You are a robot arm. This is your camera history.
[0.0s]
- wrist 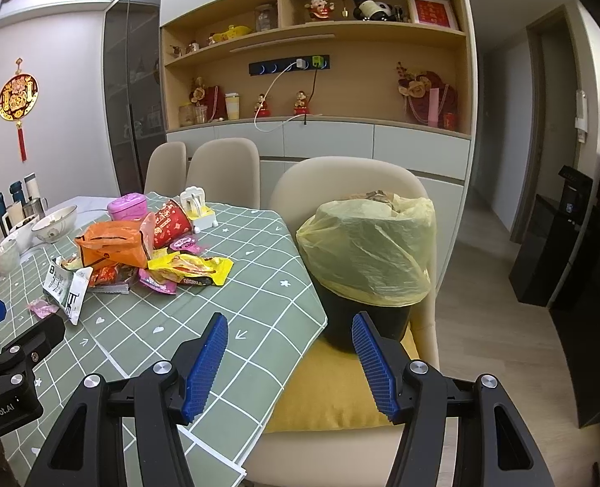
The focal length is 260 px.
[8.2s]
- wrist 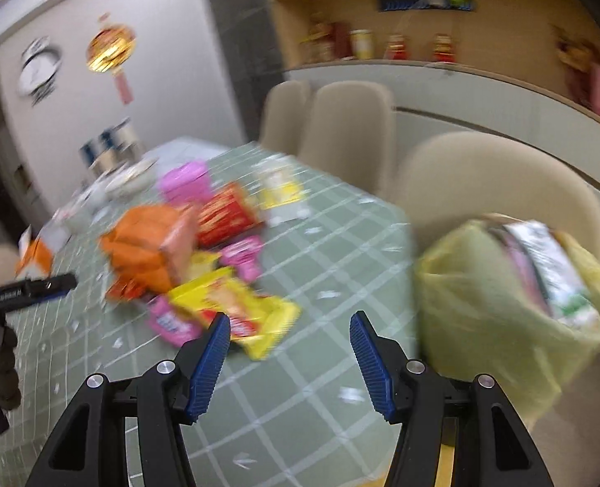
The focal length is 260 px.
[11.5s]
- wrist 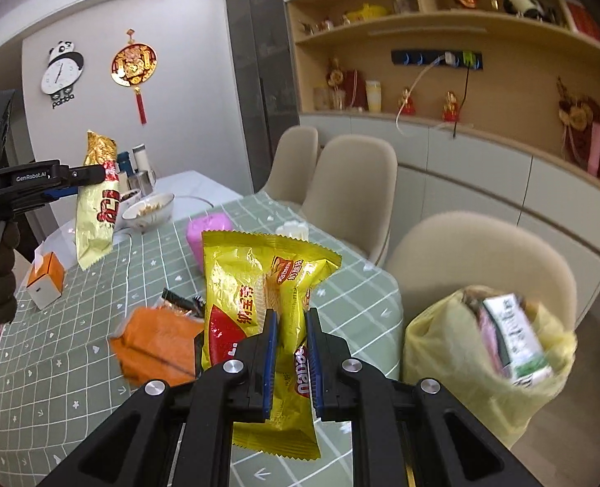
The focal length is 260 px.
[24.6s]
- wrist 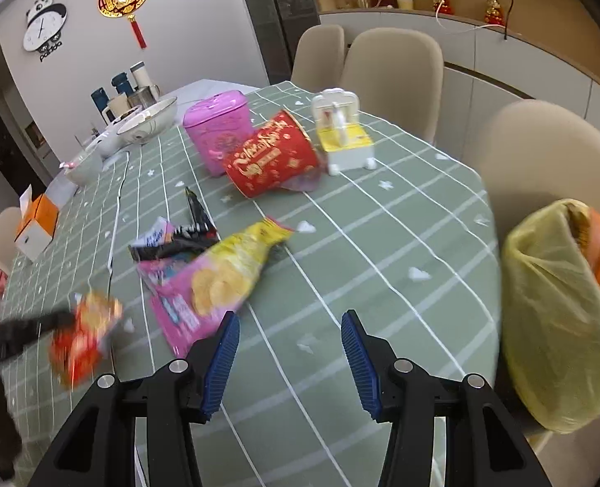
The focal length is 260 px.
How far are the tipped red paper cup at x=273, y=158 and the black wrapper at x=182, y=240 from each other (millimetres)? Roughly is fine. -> ~117 mm
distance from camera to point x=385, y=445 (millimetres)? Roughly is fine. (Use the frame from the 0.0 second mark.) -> ~377 mm
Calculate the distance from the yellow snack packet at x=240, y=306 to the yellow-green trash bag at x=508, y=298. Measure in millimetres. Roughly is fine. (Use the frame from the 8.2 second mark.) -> ~240 mm
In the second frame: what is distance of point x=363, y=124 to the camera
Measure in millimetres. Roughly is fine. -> ~816 mm
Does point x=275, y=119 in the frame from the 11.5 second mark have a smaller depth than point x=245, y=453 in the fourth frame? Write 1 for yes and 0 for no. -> 0
